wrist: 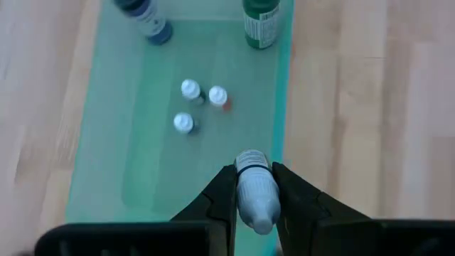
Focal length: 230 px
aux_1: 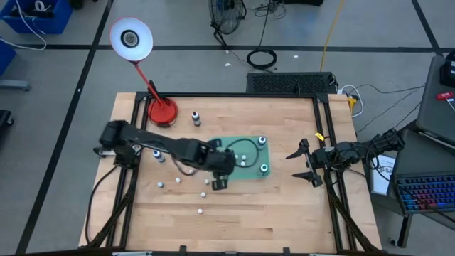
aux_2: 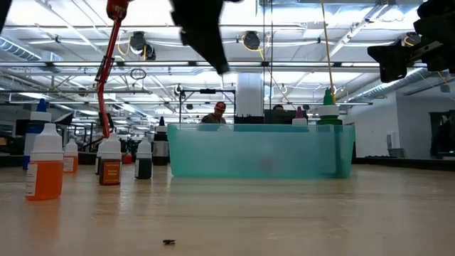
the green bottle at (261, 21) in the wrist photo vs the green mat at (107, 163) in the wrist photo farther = green mat
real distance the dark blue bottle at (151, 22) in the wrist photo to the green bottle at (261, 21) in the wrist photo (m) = 0.114
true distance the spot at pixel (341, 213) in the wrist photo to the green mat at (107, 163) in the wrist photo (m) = 0.279
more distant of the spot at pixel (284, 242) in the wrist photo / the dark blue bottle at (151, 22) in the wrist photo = dark blue bottle at (151, 22) in the wrist photo
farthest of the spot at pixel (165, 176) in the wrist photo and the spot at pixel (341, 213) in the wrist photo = spot at pixel (165, 176) in the wrist photo
